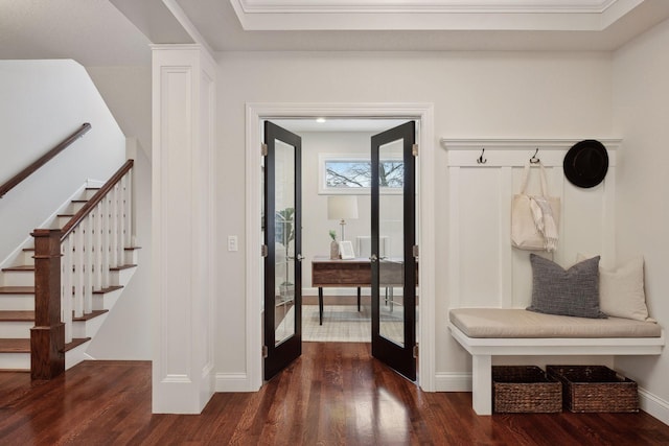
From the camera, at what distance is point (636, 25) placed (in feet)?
8.36

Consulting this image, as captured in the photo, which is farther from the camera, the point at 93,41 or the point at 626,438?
the point at 93,41

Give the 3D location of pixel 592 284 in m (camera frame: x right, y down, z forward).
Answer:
(1.74, 0.42, 2.67)

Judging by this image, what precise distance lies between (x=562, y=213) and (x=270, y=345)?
2.45 m

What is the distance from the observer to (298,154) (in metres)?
3.70

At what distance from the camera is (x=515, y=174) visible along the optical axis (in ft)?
9.61

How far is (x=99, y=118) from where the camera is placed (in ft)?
16.6

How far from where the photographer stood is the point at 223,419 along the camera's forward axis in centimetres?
249

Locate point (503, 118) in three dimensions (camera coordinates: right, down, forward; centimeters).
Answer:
(126, -78, 294)

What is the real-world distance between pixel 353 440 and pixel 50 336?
2.52m

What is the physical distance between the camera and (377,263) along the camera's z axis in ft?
11.7

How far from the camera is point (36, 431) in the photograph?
7.65ft

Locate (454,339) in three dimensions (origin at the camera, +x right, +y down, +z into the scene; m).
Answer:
(0.89, 0.87, 2.94)

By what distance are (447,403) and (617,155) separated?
2.17 metres

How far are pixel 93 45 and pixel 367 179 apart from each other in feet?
13.9

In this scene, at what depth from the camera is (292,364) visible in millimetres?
3480

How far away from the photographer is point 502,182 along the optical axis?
2.92 m

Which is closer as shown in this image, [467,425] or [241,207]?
[467,425]

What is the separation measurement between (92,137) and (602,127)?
543 cm

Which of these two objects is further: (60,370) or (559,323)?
(60,370)

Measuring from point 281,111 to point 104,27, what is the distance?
1.36 m
